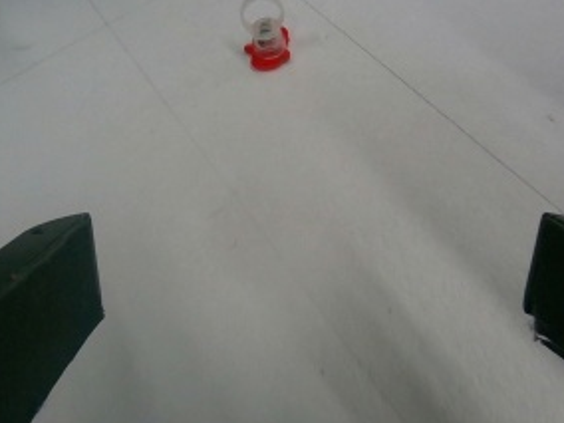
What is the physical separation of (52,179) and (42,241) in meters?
0.140

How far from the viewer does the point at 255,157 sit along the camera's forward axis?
0.616 ft

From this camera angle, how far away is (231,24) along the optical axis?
0.742 feet

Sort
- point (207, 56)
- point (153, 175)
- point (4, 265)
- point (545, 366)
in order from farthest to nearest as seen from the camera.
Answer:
point (207, 56), point (153, 175), point (545, 366), point (4, 265)

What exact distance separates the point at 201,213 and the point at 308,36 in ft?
0.349

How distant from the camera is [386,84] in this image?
19.5 centimetres

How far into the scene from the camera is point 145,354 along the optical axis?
0.157 metres

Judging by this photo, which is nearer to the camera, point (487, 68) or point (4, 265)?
point (4, 265)

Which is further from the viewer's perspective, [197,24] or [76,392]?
[197,24]

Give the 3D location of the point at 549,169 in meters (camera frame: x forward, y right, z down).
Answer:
(0.167, 0.102, -0.016)

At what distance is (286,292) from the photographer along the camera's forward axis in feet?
0.524

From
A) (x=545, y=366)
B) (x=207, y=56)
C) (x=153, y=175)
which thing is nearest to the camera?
(x=545, y=366)

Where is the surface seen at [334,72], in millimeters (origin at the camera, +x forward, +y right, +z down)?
(202, 25, -65)

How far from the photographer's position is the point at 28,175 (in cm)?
20.0

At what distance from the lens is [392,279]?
156 millimetres

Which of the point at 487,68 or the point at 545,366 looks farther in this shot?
the point at 487,68

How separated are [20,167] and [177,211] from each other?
0.087 m

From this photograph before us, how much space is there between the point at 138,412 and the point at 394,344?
0.299 ft

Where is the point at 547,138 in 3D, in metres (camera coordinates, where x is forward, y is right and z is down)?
(0.173, 0.106, -0.029)

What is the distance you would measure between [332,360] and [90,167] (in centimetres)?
13.7

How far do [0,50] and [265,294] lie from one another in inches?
8.47

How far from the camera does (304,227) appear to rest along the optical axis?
0.558 ft

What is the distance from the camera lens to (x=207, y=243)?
173 millimetres
